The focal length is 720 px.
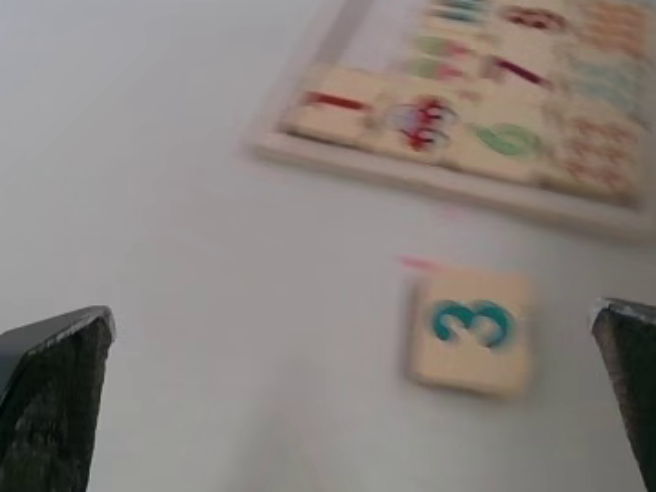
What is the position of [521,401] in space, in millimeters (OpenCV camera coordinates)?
(47, 38, 179)

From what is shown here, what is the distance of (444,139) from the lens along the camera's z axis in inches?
9.40

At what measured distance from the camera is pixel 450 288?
7.98 inches

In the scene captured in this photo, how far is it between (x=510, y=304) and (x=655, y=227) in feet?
0.179

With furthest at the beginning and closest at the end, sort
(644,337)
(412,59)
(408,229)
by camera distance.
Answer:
(412,59)
(408,229)
(644,337)

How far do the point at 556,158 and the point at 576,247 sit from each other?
35 millimetres

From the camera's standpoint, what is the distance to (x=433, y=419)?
0.176 metres

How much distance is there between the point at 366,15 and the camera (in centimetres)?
29.7

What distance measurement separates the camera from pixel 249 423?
17.4 cm

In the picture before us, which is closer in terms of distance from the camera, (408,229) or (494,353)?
(494,353)

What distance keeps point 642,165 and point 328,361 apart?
0.401 ft

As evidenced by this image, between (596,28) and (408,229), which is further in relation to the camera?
(596,28)

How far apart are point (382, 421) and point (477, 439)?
0.074ft

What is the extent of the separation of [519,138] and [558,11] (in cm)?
8.4

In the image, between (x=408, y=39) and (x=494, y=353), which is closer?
(x=494, y=353)

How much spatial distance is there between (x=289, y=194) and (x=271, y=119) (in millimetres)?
37

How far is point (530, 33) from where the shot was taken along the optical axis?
28.2cm

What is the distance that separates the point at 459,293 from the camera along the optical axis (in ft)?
0.659

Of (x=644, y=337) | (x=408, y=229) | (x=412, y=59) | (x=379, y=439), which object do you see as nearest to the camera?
(x=644, y=337)

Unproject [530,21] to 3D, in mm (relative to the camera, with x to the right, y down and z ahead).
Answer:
(80, -89, 289)

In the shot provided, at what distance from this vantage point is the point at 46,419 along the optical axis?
7.5 centimetres

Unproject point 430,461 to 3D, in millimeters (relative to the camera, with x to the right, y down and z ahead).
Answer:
(24, 50, 168)

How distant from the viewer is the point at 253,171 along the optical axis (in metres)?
0.234
